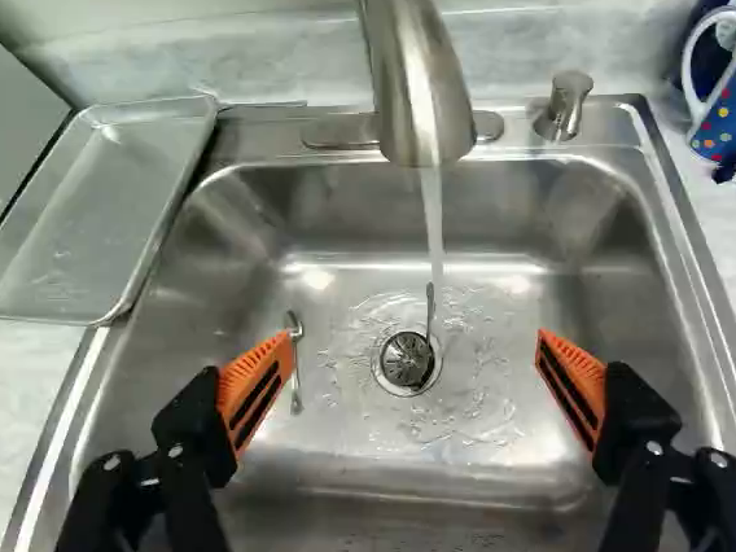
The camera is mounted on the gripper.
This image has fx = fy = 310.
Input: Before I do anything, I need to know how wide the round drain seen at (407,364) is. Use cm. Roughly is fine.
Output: Close to 10cm.
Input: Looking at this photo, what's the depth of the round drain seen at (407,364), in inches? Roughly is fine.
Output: I'd estimate 19in.
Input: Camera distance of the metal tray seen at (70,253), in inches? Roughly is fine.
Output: Maybe 14in.
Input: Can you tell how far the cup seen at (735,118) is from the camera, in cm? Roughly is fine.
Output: 30cm from the camera.
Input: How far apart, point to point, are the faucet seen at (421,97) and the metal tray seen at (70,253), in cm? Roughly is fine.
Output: Approximately 47cm.
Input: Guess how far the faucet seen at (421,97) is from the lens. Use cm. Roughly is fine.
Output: It's 15cm away.
